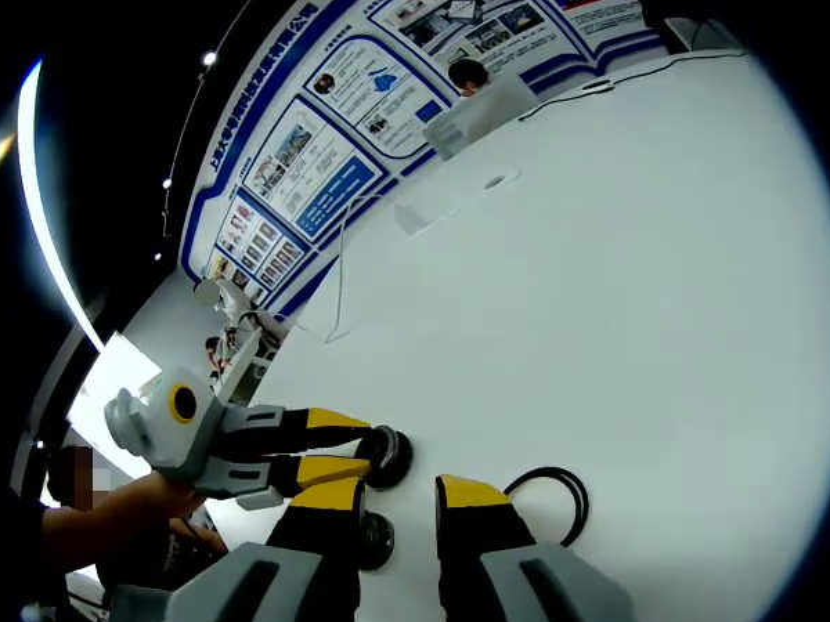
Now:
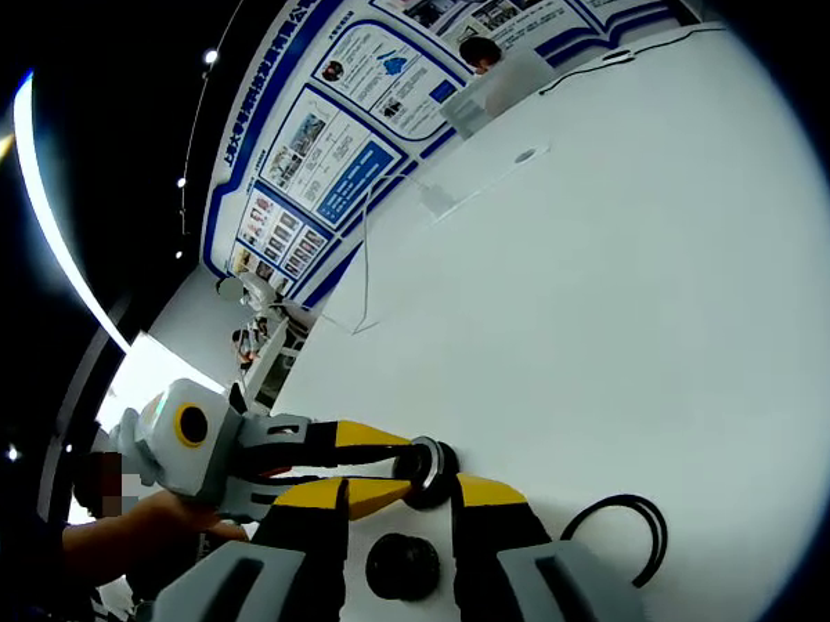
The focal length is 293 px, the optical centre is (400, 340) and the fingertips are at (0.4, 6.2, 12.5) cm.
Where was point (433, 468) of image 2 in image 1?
[389, 452]
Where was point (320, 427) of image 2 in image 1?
[293, 413]
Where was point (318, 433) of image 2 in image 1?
[292, 418]
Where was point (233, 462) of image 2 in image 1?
[214, 444]
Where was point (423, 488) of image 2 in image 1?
[380, 468]
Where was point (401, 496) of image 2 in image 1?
[361, 475]
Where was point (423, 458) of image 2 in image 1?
[381, 442]
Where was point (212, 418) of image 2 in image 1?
[200, 400]
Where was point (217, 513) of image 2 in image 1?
[196, 489]
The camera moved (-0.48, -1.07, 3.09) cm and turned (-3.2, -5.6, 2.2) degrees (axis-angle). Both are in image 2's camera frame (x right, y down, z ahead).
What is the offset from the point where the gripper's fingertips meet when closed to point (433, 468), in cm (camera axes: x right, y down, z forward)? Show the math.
Same point in image 1: (389, 452)
Lens distortion: too large to triangulate
Estimated depth ≈ 14.8 cm
Right of the camera ≈ 1.8 cm
Down from the camera ≈ 7.0 cm
From the fingertips = (right, down, depth) - fingertips = (1.8, 7.0, 14.8) - (0.4, 6.2, 12.5) = (1.4, 0.8, 2.3) cm
Between the fingers? no
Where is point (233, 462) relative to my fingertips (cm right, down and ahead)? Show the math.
Same point in image 1: (214, 444)
Lens distortion: large, but it mostly cancels out here
With the camera's turn undone = (214, 444) rotated by (3.2, 5.6, -2.2) degrees = (258, 427)
Parallax in y = 427 - 462 = -35 px
Pixels from centre = 427 - 340 = 87 px
Depth = (focal length * move down - pixels from centre * move ahead) / parallax = (293 * (-1.07) - 87 * 3.09) / (-35) = (-313.51 - 268.83) / (-35) = -582.34 / (-35) = 16.6 cm
Right of the camera ≈ -11.5 cm
Down from the camera ≈ 8.4 cm
From the fingertips = (right, down, depth) - fingertips = (-11.5, 8.4, 16.6) - (0.4, 6.2, 12.5) = (-11.9, 2.2, 4.1) cm
Between the fingers? no
